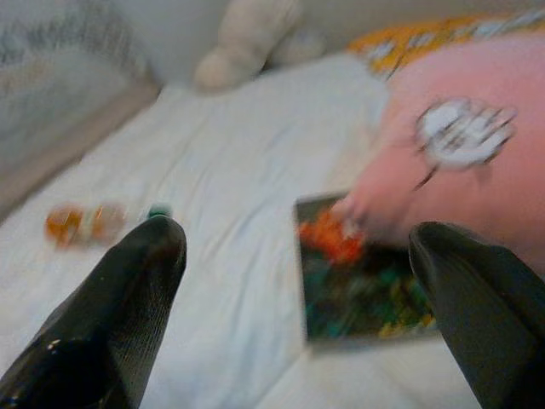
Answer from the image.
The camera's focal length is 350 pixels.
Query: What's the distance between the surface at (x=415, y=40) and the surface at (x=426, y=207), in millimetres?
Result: 925 mm
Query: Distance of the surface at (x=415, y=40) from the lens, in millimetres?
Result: 1010 mm
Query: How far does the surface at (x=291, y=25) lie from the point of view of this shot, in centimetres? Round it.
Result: 113 cm
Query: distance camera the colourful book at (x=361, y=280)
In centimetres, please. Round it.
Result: 33 cm
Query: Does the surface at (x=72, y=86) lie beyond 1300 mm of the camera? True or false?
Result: false
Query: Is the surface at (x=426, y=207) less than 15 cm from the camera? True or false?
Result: false
